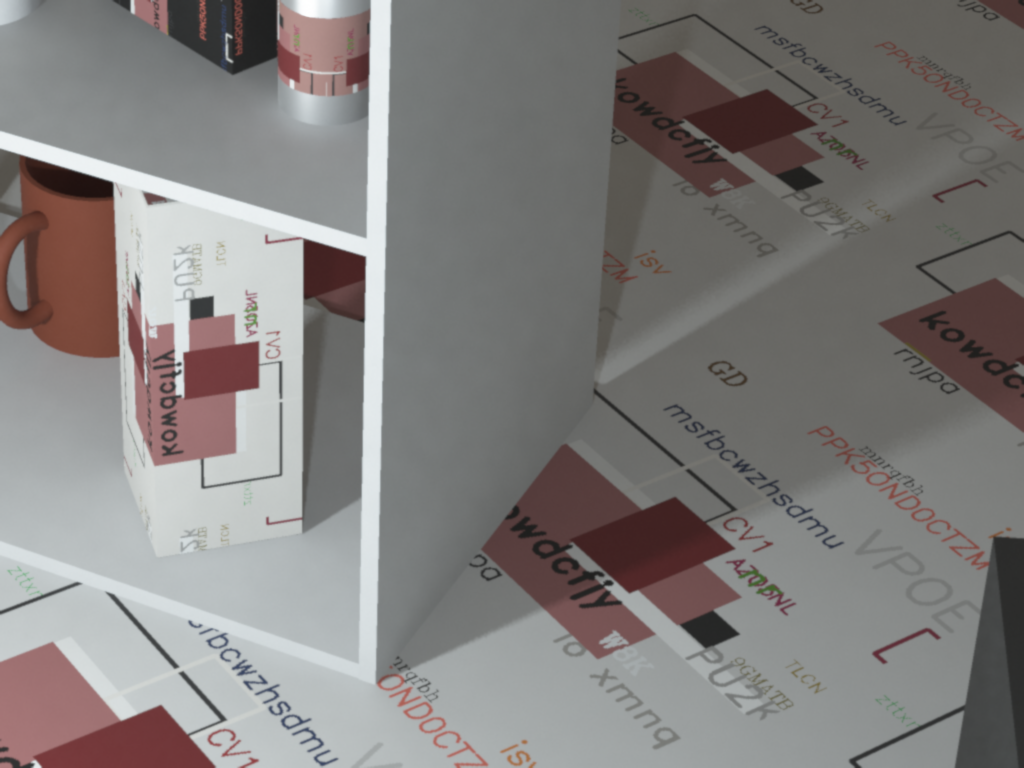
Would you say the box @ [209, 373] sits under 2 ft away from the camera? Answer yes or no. No.
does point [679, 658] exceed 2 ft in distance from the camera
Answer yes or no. Yes.
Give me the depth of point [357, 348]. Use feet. 5.4
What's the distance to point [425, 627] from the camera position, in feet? 4.9
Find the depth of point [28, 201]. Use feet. 5.2
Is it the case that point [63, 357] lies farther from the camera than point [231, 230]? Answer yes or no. Yes.
